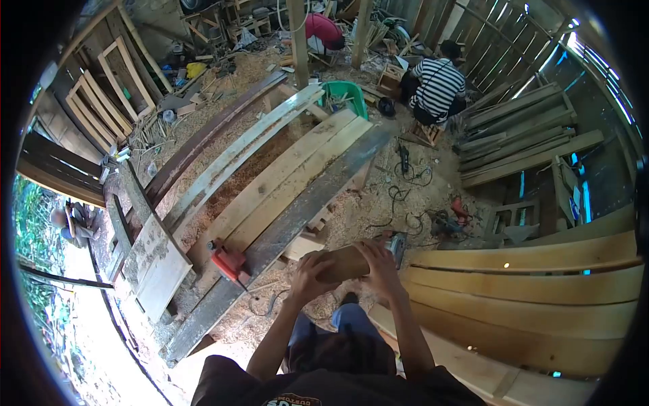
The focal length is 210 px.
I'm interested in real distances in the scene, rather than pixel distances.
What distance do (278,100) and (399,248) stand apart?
4.989 feet

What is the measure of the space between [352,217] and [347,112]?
2.506 ft

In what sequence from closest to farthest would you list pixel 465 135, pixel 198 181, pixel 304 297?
pixel 304 297 → pixel 198 181 → pixel 465 135

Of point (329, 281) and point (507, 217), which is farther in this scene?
point (507, 217)

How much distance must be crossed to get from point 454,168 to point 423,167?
15.36 inches

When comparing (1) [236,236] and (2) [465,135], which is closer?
(1) [236,236]

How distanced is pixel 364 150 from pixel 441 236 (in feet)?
3.147

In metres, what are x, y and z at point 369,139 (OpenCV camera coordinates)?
(0.216, -0.408, 1.161)

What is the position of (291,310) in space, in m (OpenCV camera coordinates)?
(-0.098, 0.243, 0.451)

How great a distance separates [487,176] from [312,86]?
5.495 ft

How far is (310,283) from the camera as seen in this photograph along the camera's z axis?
48.4 centimetres

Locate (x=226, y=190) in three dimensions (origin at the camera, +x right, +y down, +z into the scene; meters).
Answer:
(-0.810, -0.139, 1.453)

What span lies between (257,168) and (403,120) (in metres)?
1.489

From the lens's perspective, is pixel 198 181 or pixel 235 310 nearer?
pixel 198 181

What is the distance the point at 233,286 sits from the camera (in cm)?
89.4

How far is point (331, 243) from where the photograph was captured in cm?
151.8

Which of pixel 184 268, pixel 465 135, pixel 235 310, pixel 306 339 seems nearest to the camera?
pixel 306 339

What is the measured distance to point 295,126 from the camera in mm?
1805

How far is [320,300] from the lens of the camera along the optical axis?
1408mm

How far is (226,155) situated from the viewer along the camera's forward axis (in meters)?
1.097

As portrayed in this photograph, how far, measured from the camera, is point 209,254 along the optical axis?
930mm

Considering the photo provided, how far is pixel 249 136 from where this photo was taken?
1.117 meters

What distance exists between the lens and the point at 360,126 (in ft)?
3.911
